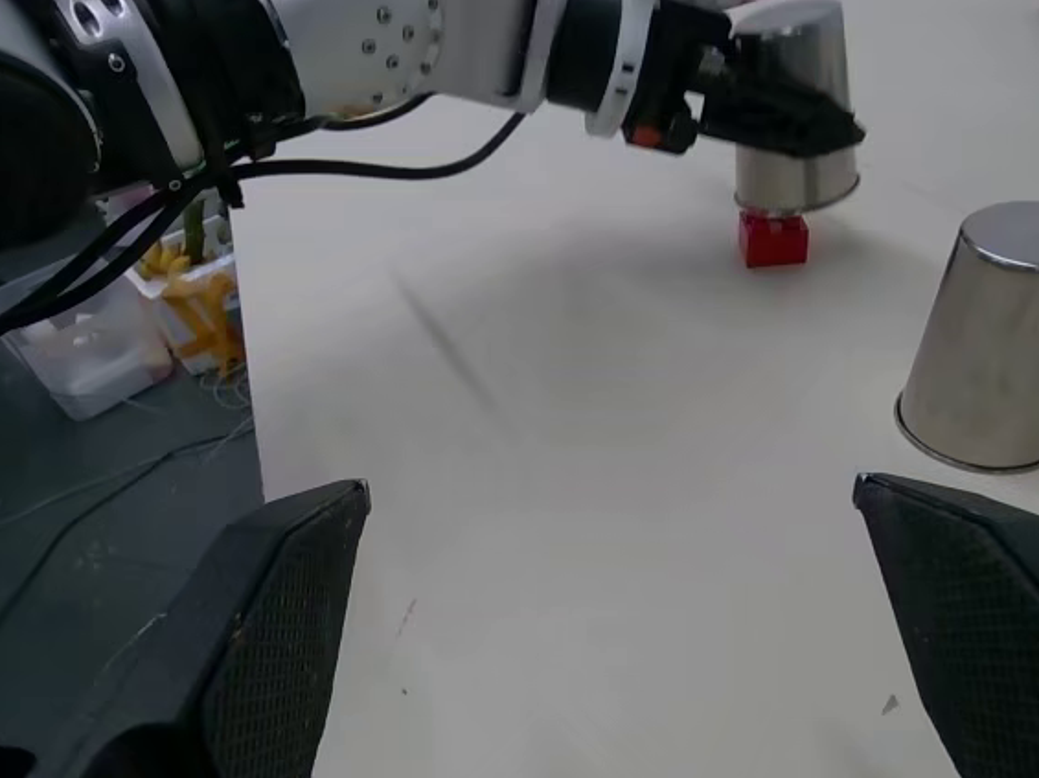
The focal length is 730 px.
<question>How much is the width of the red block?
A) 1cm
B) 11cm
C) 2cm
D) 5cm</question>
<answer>C)</answer>
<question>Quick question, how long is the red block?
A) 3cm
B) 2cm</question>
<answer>A)</answer>
